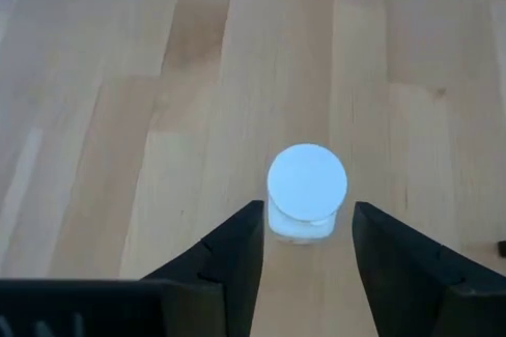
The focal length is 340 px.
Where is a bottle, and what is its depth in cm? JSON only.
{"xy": [305, 188], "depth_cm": 16.2}
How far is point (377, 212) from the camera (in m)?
0.092
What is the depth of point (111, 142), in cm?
25.8
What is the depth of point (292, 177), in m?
0.163
